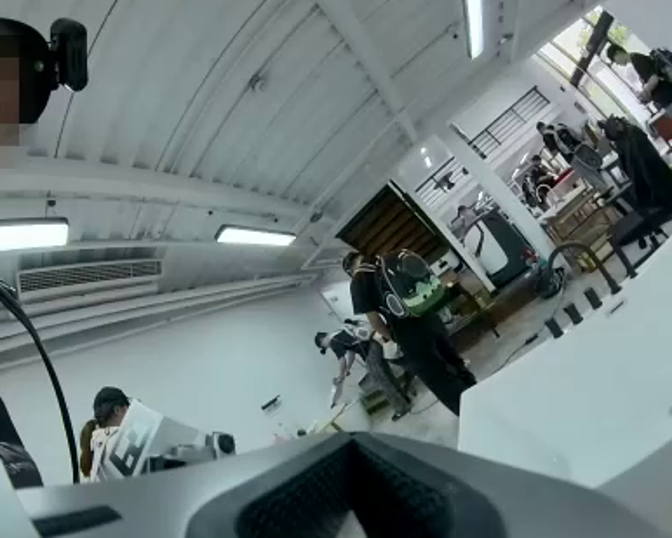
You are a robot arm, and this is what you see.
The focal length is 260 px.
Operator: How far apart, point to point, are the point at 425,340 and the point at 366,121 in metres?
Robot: 2.37 m
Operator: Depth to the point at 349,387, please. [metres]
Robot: 3.72 m
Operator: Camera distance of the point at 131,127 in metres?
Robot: 1.33 m
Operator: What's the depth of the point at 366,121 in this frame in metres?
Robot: 2.72 m
